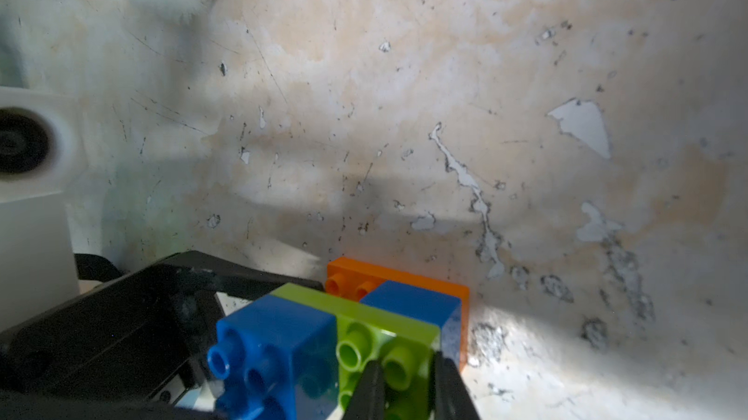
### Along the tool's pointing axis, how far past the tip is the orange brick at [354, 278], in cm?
The orange brick at [354, 278]: 3.8 cm.

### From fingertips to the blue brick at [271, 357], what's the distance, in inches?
My estimate: 1.5 in.

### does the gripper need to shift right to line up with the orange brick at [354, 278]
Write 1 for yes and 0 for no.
0

